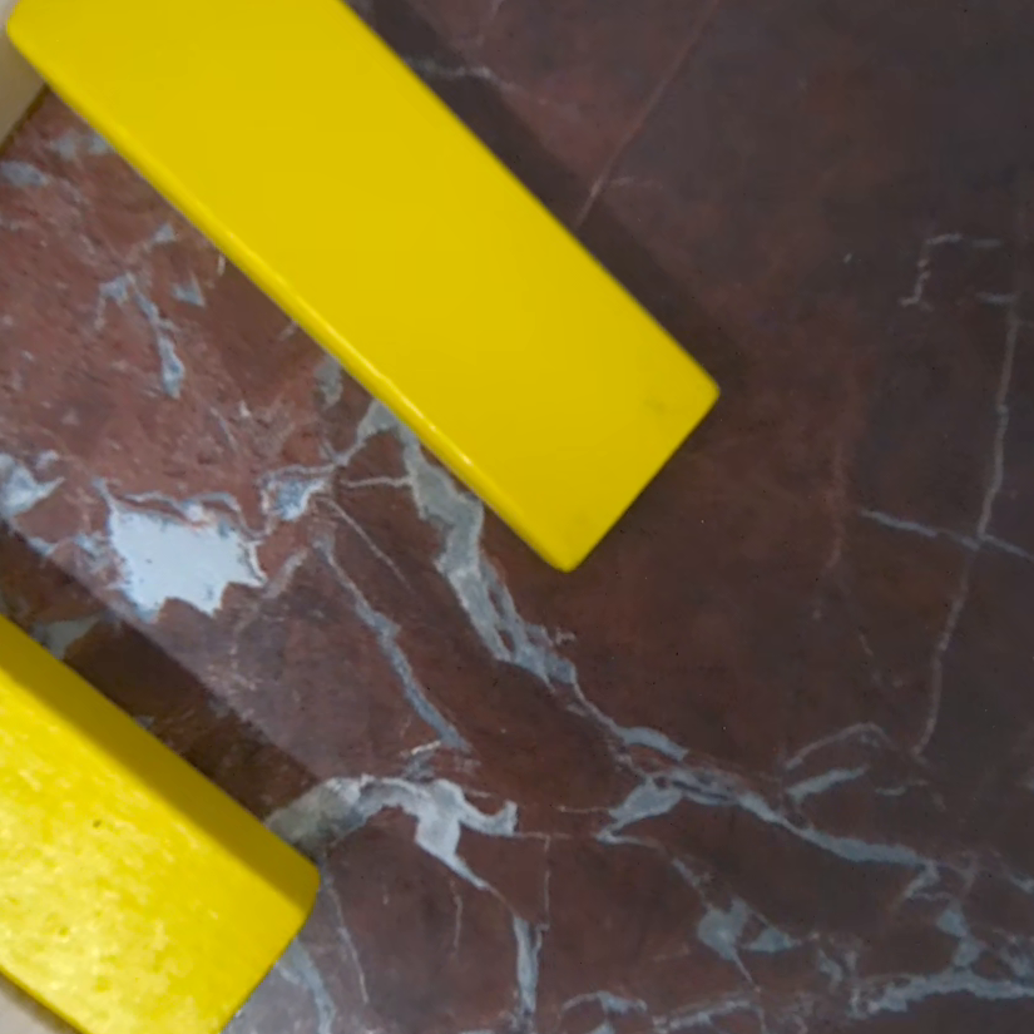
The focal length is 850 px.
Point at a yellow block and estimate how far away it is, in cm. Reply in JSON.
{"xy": [178, 24], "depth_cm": 9.9}
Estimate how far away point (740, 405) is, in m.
0.125
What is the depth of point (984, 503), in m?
0.129
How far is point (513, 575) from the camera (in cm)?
12.4
